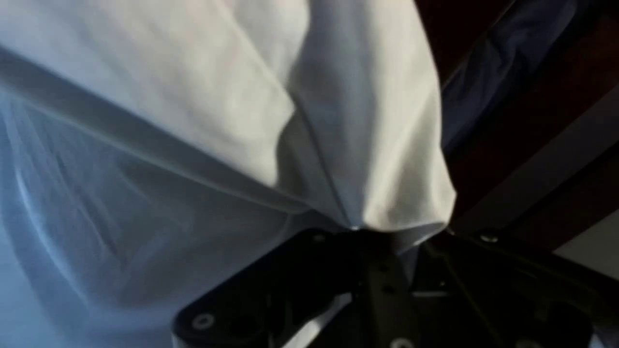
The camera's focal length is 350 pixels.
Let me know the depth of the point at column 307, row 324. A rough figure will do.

roughly 5 in

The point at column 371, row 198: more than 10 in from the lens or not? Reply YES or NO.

NO

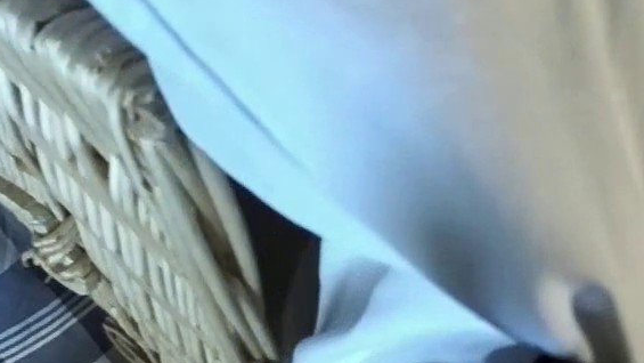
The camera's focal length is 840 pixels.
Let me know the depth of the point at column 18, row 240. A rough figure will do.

roughly 33 in

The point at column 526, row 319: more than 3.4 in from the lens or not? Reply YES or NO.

YES

